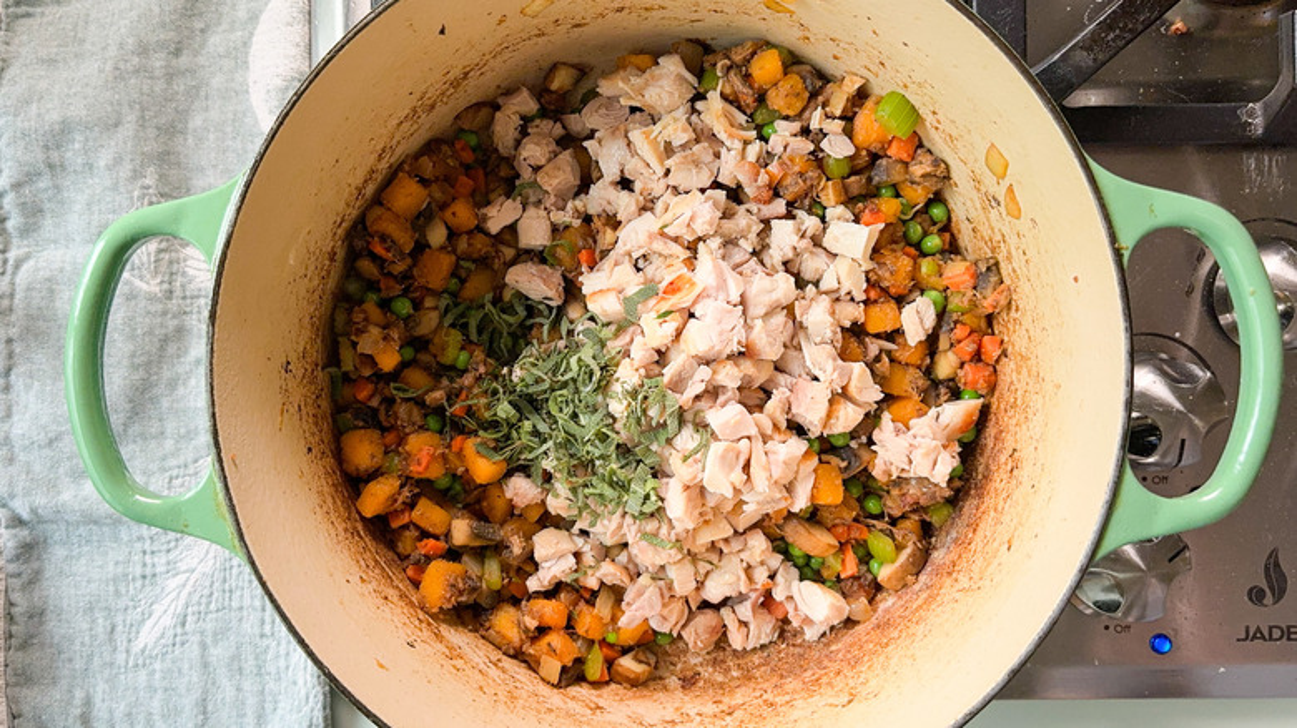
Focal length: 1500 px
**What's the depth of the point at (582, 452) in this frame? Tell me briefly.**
Close to 21.1 inches.

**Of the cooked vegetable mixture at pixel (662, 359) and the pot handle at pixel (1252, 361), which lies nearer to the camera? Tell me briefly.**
Closer: the pot handle

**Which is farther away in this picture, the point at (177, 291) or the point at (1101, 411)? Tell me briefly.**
Probably the point at (177, 291).

